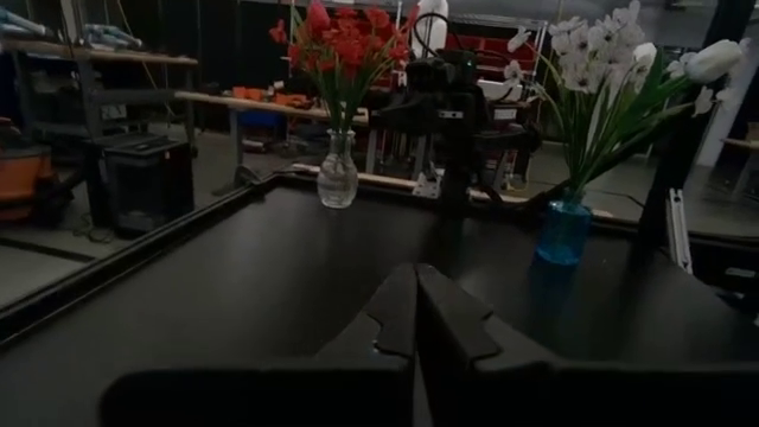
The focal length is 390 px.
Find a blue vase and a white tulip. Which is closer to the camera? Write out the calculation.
Blue vase: at (567, 218), depth ≈ 55.7 cm
White tulip: at (718, 58), depth ≈ 39.0 cm
Compare the depths: 39.0 < 55.7
Closer: white tulip
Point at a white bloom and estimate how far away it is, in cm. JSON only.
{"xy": [705, 101], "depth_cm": 48.6}
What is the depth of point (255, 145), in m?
4.41
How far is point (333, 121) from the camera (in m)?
0.65
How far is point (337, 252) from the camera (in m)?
0.54
